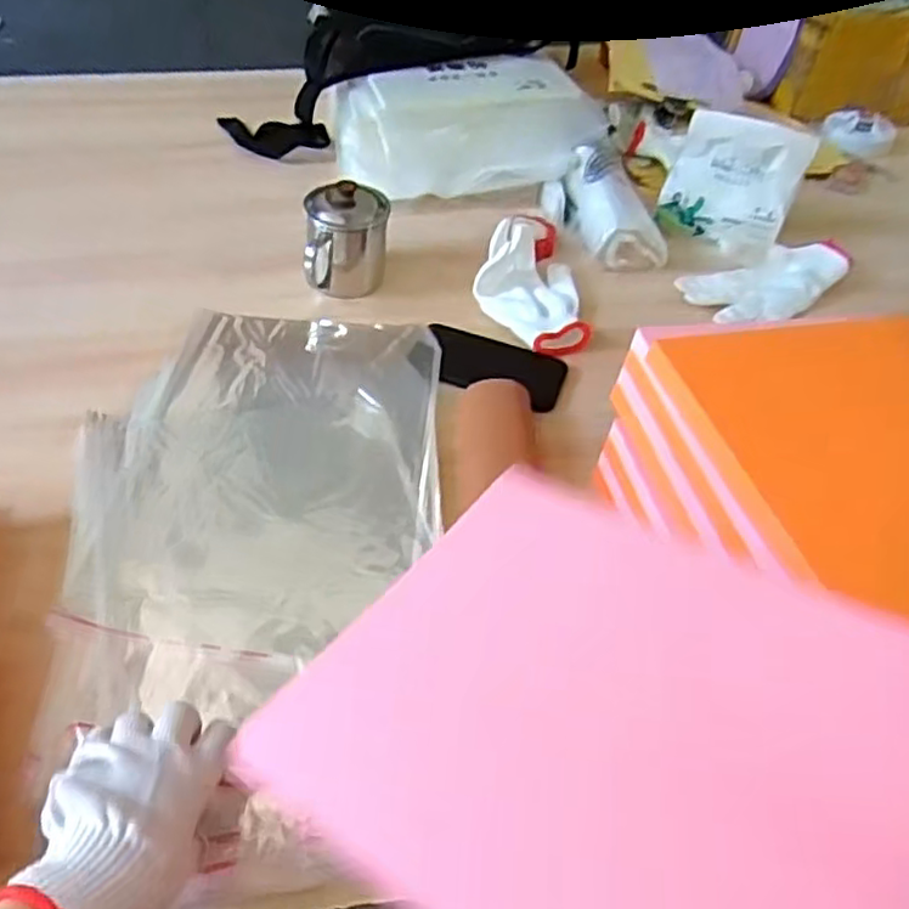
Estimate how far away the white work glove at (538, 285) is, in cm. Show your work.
Edge pixels: (506, 216), (559, 356)
True size ≈ 16.3 cm
Size in pixels = √((559 - 506)² + (356 - 216)²) = 150 px
Focal length ≈ 780 px
Distance = focal length × true size / size in pixels = 780 × 16.3 / 150 = 84.8 cm
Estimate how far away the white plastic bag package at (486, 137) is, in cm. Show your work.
Edge pixels: (334, 148), (601, 109)
True size ≈ 34.4 cm
Size in pixels = √((601 - 334)² + (148 - 109)²) = 270 px
Distance = focal length × true size / size in pixels = 780 × 34.4 / 270 = 99.4 cm
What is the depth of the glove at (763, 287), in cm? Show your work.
Edge pixels: (686, 303), (843, 252)
True size ≈ 18.2 cm
Size in pixels = √((843 - 686)² + (303 - 252)²) = 165 px
Distance = focal length × true size / size in pixels = 780 × 18.2 / 165 = 86.0 cm
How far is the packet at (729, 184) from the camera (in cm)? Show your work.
Edge pixels: (780, 122), (724, 256)
True size ≈ 16.6 cm
Size in pixels = √((780 - 724)² + (256 - 122)²) = 145 px
Distance = focal length × true size / size in pixels = 780 × 16.6 / 145 = 89.3 cm
